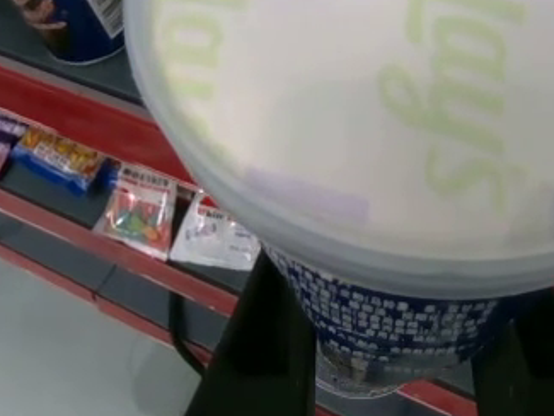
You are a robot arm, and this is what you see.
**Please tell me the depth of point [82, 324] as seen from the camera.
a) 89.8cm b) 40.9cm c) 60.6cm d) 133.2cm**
d

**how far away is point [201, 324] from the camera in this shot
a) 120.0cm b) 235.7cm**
a

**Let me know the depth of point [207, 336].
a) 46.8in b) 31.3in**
a

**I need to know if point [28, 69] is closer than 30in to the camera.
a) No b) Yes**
b

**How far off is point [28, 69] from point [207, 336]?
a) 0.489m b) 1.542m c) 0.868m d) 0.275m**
c

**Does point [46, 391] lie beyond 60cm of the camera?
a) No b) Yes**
b

